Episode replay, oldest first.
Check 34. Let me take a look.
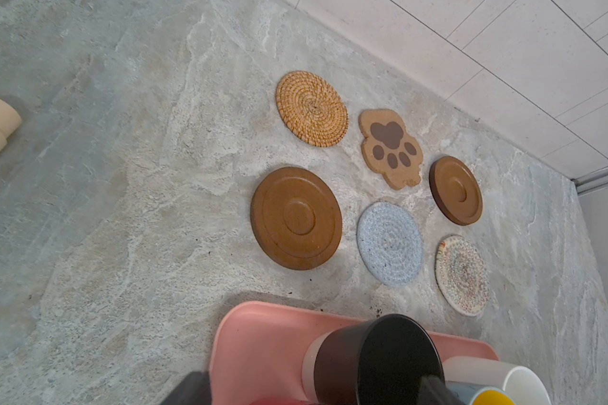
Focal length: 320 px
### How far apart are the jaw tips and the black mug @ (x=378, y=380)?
22.9 cm.

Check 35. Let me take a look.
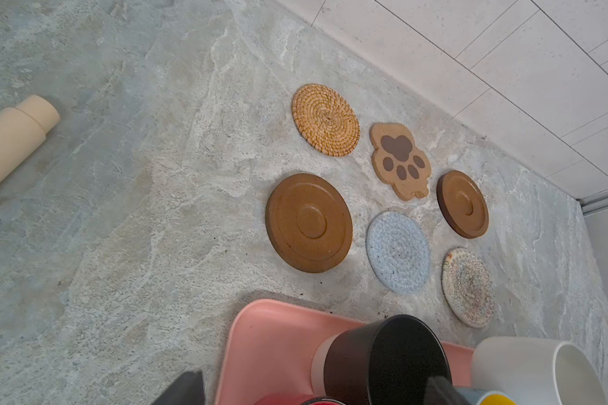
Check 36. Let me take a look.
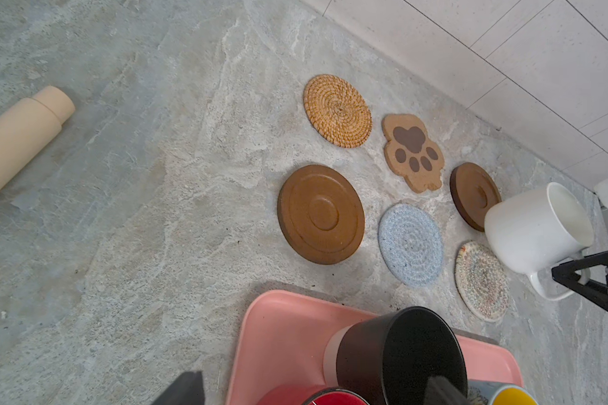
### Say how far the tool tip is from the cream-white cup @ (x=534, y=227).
39.8 cm.

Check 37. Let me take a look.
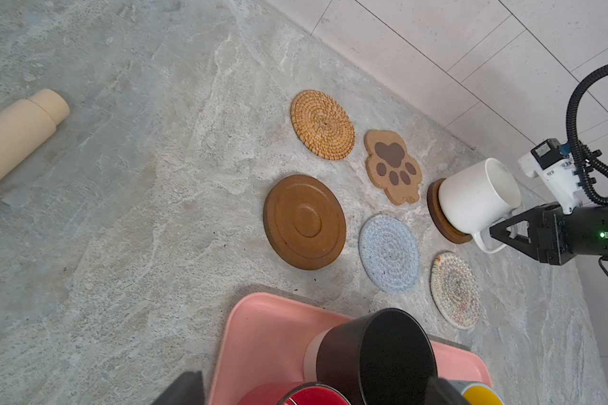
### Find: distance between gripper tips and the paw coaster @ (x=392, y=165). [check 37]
44.7 cm.

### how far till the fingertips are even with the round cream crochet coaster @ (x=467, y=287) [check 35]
29.9 cm.

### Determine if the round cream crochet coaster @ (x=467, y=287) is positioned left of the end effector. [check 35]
No.

